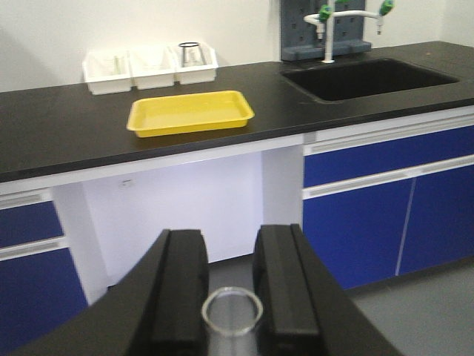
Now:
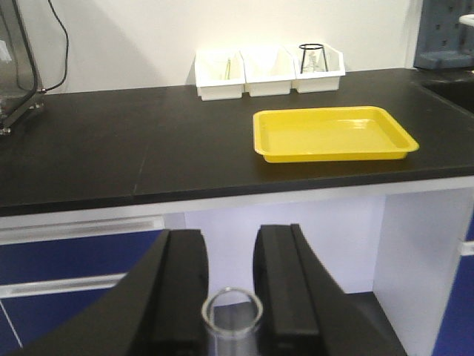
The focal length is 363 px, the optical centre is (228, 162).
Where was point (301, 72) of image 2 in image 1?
[182, 66]
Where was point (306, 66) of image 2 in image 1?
[187, 61]
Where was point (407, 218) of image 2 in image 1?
[274, 181]
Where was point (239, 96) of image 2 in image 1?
[128, 89]
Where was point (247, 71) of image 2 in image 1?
[135, 67]
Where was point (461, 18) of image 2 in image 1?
[305, 18]
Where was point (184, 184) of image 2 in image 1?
[65, 158]
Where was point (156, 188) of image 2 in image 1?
[39, 164]
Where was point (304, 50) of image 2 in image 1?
[183, 47]
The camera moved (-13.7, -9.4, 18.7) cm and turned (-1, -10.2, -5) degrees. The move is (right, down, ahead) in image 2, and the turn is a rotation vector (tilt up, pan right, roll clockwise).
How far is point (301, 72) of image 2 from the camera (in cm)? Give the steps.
Same point in image 1: (182, 66)
Lens distortion: small
With the camera's turn undone = (182, 66) rotated by (1, 10.2, 5) degrees = (256, 59)
Disparity in x = 256 - 301 = -45 px
Pixels from centre = 256 - 228 = 28 px
Depth = (focal length · move right - pixels from centre · move ahead) / disparity = (363 · (-13.7) - 28 · 18.7) / (-45) = (-4973.1 - 523.6) / (-45) = -5496.7 / (-45) = 122.1 cm
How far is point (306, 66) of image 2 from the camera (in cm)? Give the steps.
Same point in image 1: (187, 61)
Lens distortion: small
With the camera's turn undone = (187, 61) rotated by (1, 10.2, 5) degrees = (261, 54)
Disparity in x = 261 - 306 = -45 px
Pixels from centre = 261 - 228 = 33 px
Depth = (focal length · move right - pixels from centre · move ahead) / disparity = (363 · (-13.7) - 33 · 18.7) / (-45) = (-4973.1 - 617.1) / (-45) = -5590.2 / (-45) = 124.2 cm
